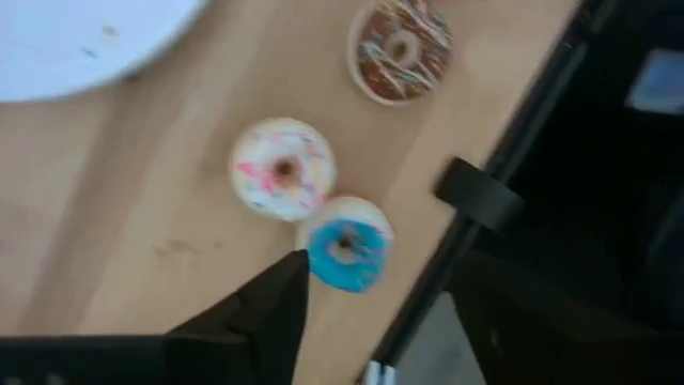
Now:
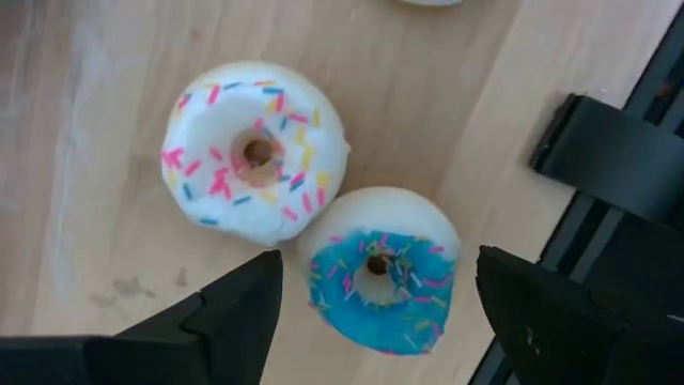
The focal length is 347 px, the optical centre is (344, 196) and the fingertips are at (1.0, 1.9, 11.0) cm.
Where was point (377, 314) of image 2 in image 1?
[342, 268]
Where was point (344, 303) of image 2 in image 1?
[324, 260]
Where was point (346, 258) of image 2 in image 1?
[331, 234]
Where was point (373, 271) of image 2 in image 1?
[343, 243]
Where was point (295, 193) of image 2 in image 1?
[308, 194]
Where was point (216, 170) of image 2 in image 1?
[265, 176]
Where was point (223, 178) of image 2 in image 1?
[269, 181]
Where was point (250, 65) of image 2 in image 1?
[290, 121]
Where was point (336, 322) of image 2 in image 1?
[318, 271]
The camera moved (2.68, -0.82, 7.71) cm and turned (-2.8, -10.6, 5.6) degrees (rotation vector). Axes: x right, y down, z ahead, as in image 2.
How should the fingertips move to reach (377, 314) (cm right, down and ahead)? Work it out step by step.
Same point in image 1: (342, 268)
Lens distortion: small
Corrected for the turn = (342, 268) rotated by (2.8, 10.6, -5.6) degrees = (413, 248)
Shift in y = 248 - 314 = -66 px
Pixels from centre = 248 - 196 = 52 px
Depth = (focal length * move down - pixels from centre * move ahead) / shift = (347 * (-0.82) - 52 * 7.71) / (-66) = (-284.54 - 400.92) / (-66) = -685.46 / (-66) = 10.4 cm
Right of the camera = (x - centre x) * depth / focal length = (377 - 344) * 10.4 / 347 = 1.0 cm
Down from the camera = (y - centre y) * depth / focal length = (314 - 196) * 10.4 / 347 = 3.5 cm
Offset = (right, down, depth) - fingertips = (1.0, 3.5, 10.4) - (1.0, 1.9, 11.0) = (0.0, 1.6, -0.6) cm
Would the fingertips close on that exact spot? maybe
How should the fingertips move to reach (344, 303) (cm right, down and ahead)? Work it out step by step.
Same point in image 1: (324, 260)
Lens distortion: small
Corrected for the turn = (324, 260) rotated by (2.8, 10.6, -5.6) degrees = (394, 242)
Shift in y = 242 - 303 = -61 px
Pixels from centre = 242 - 196 = 46 px
Depth = (focal length * move down - pixels from centre * move ahead) / shift = (347 * (-0.82) - 46 * 7.71) / (-61) = (-284.54 - 354.66) / (-61) = -639.2 / (-61) = 10.5 cm
Right of the camera = (x - centre x) * depth / focal length = (344 - 344) * 10.5 / 347 = 0.0 cm
Down from the camera = (y - centre y) * depth / focal length = (303 - 196) * 10.5 / 347 = 3.2 cm
Offset = (right, down, depth) - fingertips = (0.0, 3.2, 10.5) - (1.0, 1.9, 11.0) = (-1.0, 1.3, -0.5) cm
Would the fingertips close on that exact spot? maybe
